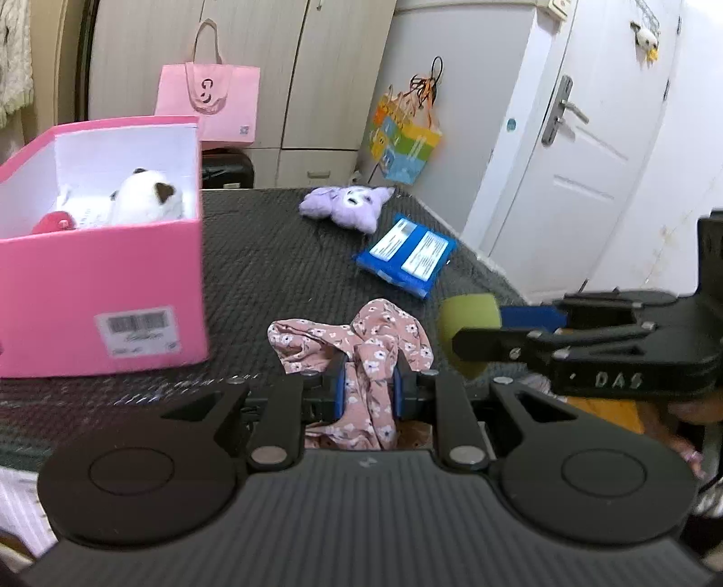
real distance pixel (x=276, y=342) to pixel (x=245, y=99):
37.5 inches
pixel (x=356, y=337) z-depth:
6.0 inches
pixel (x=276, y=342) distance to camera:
6.2 inches
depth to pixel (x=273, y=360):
9.0 inches
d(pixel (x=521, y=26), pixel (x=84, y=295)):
37.8 inches
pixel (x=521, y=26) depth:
23.7 inches
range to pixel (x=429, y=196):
39.8 inches
